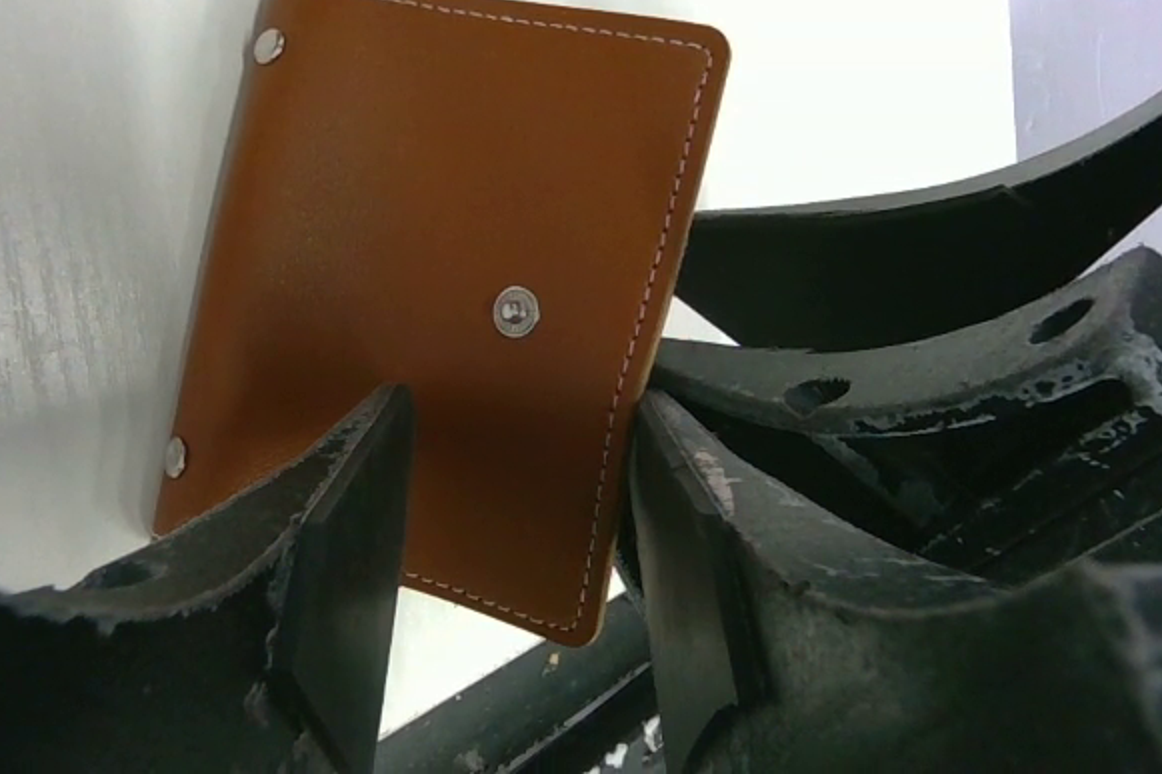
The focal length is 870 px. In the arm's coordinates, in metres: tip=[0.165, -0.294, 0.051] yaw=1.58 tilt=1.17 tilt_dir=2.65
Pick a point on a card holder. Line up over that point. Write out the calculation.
Card holder: at (473, 133)
Going straight down, the gripper lands at: (520, 404)
Error right in the image ≈ -0.016 m
Error up in the image ≈ 0.043 m
Image right, in the arm's axes = (cos(yaw), sin(yaw)) = (cos(1.58), sin(1.58)) = (-0.009, 1.000)
Image up, in the arm's axes = (-sin(yaw), cos(yaw)) = (-1.000, -0.009)
Move = error right × image right + error up × image up = -0.016 × (-0.009, 1.000) + 0.043 × (-1.000, -0.009) = (-0.043, -0.016) m
New position = tip + move = (0.165, -0.294) + (-0.043, -0.016) = (0.122, -0.310) m
Distance to move = √((-0.043)² + (-0.016)²) = 0.046 m
Lined up already (within 0.02 m)? 0.046 ≥ 0.02, so no
